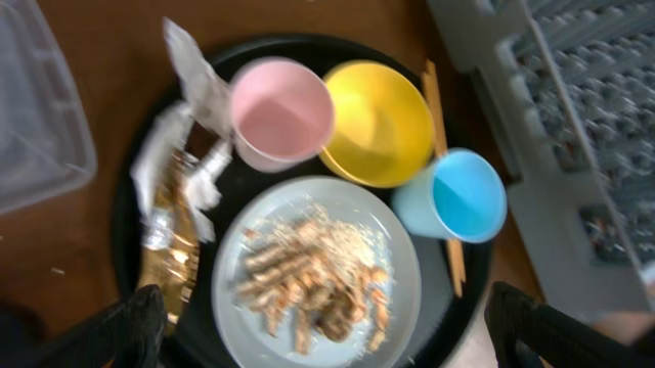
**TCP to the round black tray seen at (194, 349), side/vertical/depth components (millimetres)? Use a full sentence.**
In the tool frame, the round black tray seen at (194, 349) is offset from the fingertips by 107 mm to the left, 163 mm down and 109 mm forward.

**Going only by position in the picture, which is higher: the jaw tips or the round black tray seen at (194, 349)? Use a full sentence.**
In the picture, the jaw tips appear higher than the round black tray seen at (194, 349).

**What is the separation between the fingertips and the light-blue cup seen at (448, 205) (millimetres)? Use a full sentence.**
The light-blue cup seen at (448, 205) is located 270 mm from the end effector's fingertips.

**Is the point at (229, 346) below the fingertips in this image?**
Yes.

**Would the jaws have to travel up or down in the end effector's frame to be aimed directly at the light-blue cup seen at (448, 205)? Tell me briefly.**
It's down in the gripper's frame.

